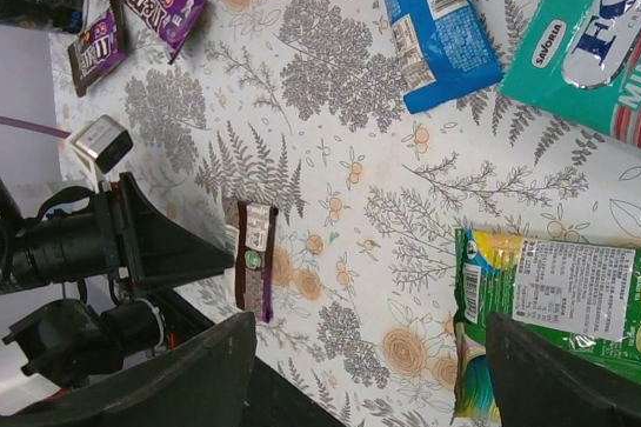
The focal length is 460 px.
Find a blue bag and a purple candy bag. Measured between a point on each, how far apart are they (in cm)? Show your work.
Blue bag: at (447, 55), depth: about 26.6 cm
Purple candy bag: at (169, 6), depth: about 40.2 cm
Offset in the image plane: about 24.6 cm
Depth offset = 40.2 - 26.6 = 13.6 cm
Distance = sqrt(offset in the image plane^2 + depth offset^2) = sqrt(24.6^2 + 13.6^2) = 28.1 cm
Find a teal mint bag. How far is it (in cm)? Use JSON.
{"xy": [638, 57], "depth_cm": 20.8}
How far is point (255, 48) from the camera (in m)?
0.378
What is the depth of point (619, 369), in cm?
24.1
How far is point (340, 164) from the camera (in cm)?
35.5
